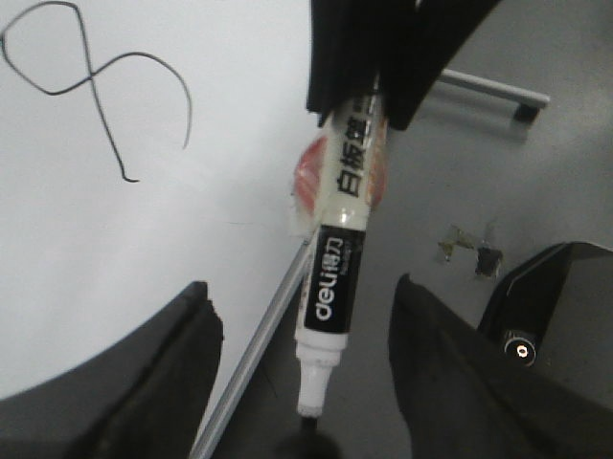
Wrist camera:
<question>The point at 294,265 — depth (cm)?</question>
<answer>approx. 41.5 cm</answer>
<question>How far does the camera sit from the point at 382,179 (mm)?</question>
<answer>approx. 132 mm</answer>
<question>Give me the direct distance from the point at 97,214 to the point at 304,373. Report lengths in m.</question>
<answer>approx. 0.224 m</answer>
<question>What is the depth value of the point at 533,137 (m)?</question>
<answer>approx. 1.241 m</answer>
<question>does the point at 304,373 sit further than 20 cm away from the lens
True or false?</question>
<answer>false</answer>
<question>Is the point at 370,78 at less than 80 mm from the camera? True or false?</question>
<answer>false</answer>
